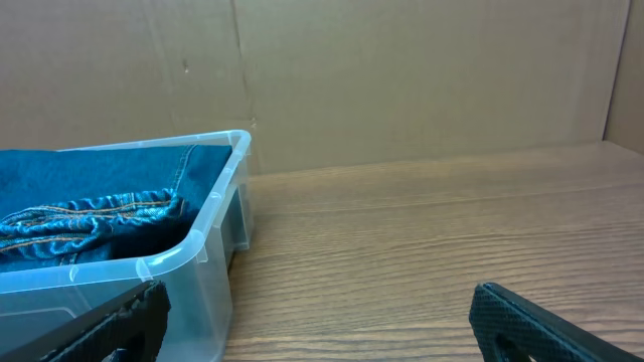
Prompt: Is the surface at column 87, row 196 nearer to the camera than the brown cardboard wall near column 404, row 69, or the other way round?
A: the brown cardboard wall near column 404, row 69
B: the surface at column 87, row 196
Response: B: the surface at column 87, row 196

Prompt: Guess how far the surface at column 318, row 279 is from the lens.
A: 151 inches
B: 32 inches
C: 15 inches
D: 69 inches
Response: C: 15 inches

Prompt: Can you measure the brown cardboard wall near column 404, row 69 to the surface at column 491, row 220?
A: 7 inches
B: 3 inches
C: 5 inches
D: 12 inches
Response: D: 12 inches

